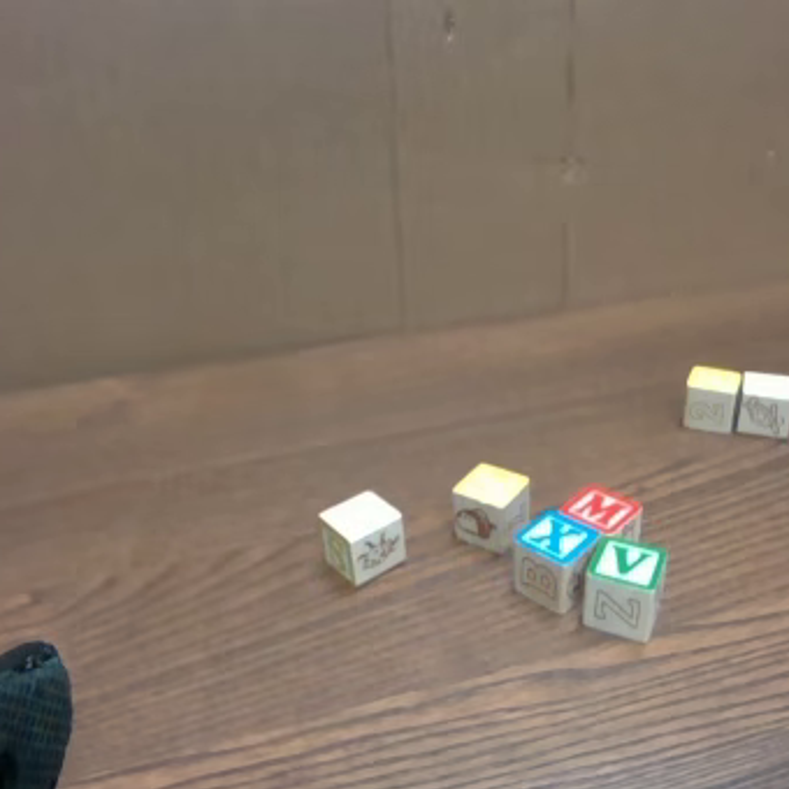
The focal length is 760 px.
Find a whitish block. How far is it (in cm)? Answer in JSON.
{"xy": [363, 520], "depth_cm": 36.2}
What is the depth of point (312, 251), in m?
0.599
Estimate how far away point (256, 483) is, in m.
0.448
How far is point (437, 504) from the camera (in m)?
0.422
